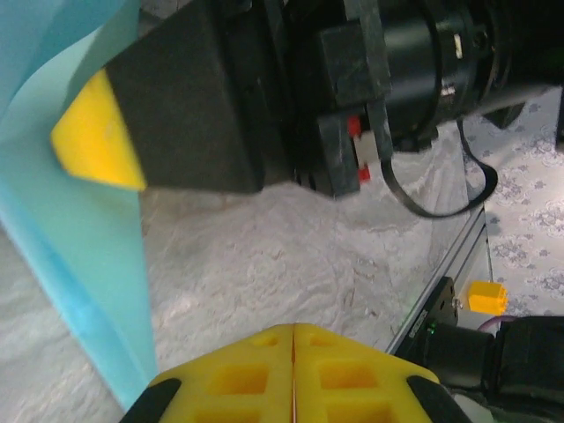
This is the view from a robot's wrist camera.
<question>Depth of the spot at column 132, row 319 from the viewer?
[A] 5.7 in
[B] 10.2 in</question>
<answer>A</answer>
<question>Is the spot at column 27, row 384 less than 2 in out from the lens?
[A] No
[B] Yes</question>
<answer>A</answer>
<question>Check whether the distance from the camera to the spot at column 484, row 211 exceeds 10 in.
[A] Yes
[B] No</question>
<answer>A</answer>
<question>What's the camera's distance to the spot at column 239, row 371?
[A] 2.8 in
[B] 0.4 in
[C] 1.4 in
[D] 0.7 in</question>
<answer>A</answer>
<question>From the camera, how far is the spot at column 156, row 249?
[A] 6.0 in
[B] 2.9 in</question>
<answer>A</answer>
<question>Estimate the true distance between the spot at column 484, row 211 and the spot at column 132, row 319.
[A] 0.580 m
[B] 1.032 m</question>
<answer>A</answer>
